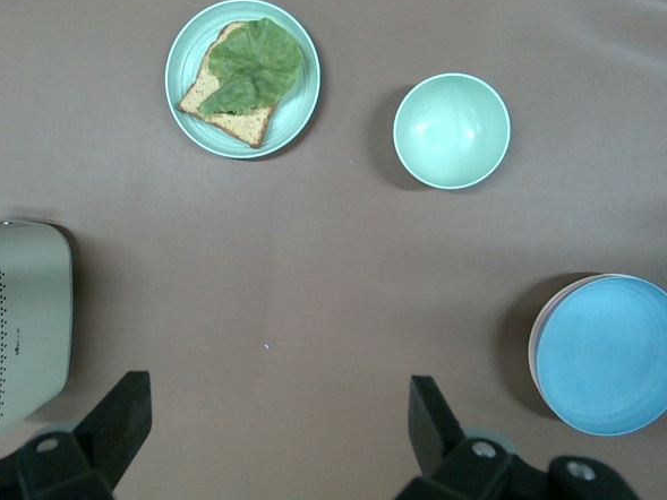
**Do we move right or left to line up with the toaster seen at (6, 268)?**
Confirmed: left.

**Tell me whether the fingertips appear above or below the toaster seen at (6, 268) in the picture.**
The fingertips appear below the toaster seen at (6, 268) in the picture.

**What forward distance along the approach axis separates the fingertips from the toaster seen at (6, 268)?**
311 mm or so.

